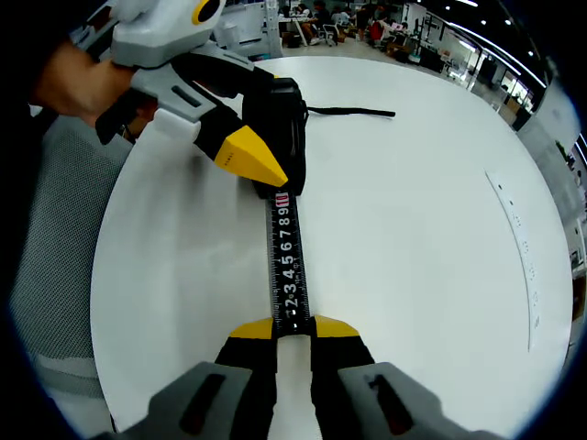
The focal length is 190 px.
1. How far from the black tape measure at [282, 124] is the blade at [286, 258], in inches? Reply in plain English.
~3.6 inches
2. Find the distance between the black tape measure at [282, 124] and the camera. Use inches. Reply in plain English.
Somewhere near 4.6 inches.
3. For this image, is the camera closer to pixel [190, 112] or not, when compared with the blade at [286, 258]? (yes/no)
yes
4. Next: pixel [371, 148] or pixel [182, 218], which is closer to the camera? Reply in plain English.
Pixel [182, 218] is closer.
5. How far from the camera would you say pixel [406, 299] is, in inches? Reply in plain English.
Estimated at 5.0 inches.
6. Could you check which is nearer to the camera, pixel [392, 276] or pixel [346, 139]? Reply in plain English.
Going with pixel [392, 276].
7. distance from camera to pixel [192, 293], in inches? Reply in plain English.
Roughly 5.3 inches from the viewpoint.
